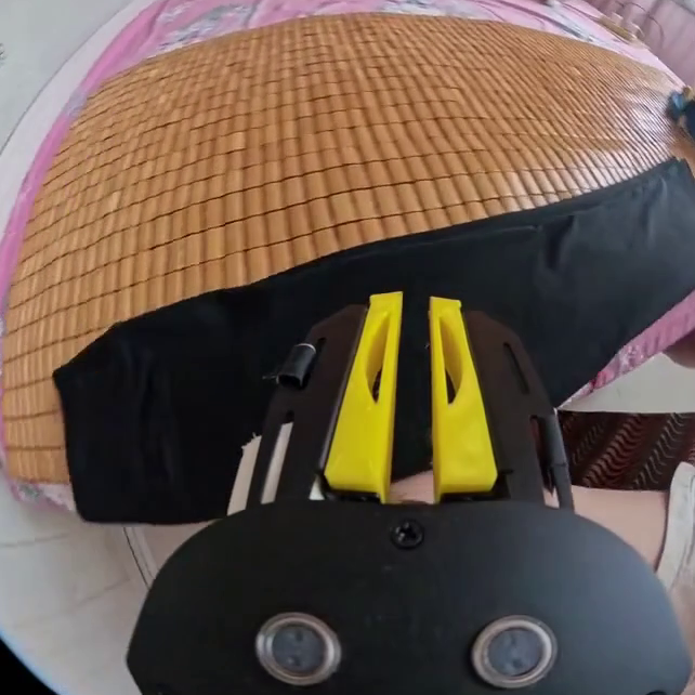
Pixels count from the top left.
Who's closer to the camera, the surface at (409, 149) or the black pants seen at (502, 274)?
The closer one is the black pants seen at (502, 274).
Could you estimate how far the surface at (223, 84) is from the camera? Use m.
0.464 m.
Of the surface at (299, 155) and the surface at (584, 539), which lies nearer to the camera?
The surface at (584, 539) is in front.
Depth to the surface at (625, 271), please. Use m.
About 0.311 m from the camera.
Compute the depth of the surface at (235, 297) in camera coordinates. Use m.
About 0.339 m from the camera.
What's the camera's distance to the surface at (667, 293)? Use m.
About 0.302 m.
